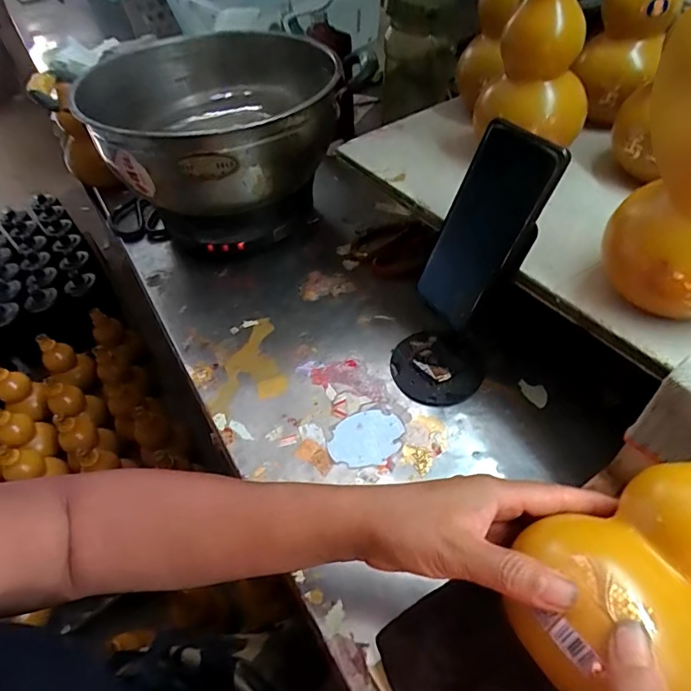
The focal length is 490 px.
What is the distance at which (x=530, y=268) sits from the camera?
39.3cm

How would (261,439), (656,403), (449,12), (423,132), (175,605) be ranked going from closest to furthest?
1. (656,403)
2. (261,439)
3. (423,132)
4. (449,12)
5. (175,605)

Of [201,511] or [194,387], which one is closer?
[201,511]

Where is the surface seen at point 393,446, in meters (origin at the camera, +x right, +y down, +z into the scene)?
(0.043, 0.092, 0.442)

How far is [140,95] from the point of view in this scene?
661 mm

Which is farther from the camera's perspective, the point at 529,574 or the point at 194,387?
the point at 194,387

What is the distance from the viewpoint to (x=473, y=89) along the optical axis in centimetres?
54.5

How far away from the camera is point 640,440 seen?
1.089ft

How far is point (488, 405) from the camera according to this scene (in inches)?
18.24

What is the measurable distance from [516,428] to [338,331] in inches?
8.26

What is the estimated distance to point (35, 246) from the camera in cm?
125.4

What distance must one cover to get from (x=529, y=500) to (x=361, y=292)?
343mm

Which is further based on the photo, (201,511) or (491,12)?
(491,12)

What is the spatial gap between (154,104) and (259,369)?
1.362ft

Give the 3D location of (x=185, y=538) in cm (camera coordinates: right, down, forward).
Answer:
(-10.3, 12.4, 31.2)

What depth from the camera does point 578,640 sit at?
8.85 inches

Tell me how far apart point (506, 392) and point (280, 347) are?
24.0 centimetres

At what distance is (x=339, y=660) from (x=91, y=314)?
0.951 m

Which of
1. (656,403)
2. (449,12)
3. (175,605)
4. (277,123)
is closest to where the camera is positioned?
(656,403)

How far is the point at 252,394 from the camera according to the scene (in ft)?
1.603

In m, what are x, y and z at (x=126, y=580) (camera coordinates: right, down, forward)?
(-0.143, 0.154, 0.319)

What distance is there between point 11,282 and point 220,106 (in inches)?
34.82

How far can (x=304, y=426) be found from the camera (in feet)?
1.512
